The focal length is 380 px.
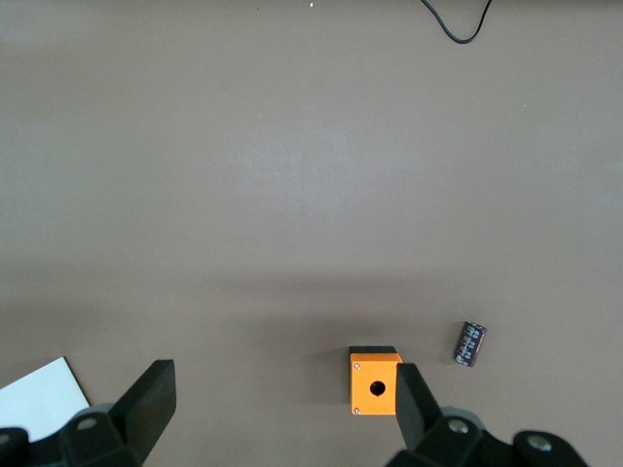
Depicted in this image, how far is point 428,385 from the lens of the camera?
592 millimetres

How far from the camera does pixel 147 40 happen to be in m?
0.560

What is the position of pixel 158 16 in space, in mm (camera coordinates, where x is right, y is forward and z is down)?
(-233, 558, -328)

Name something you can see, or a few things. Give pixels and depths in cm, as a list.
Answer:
- orange cube (375, 384): 53.2 cm
- small black ribbed block (470, 343): 56.1 cm

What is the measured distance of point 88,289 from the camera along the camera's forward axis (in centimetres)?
58.9

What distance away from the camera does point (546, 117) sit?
56.1 centimetres

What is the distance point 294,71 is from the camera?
0.561 metres

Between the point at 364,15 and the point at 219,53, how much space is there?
0.223 metres

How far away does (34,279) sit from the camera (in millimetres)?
589

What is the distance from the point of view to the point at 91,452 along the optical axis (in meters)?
0.096

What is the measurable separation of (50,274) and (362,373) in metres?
0.505

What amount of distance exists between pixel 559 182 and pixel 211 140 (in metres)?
0.531

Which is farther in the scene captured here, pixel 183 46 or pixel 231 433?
pixel 231 433

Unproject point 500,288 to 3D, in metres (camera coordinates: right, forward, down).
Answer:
(0.289, 0.580, 0.083)

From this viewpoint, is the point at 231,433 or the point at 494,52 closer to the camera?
the point at 494,52

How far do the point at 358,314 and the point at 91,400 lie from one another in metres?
0.451

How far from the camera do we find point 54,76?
56.6cm
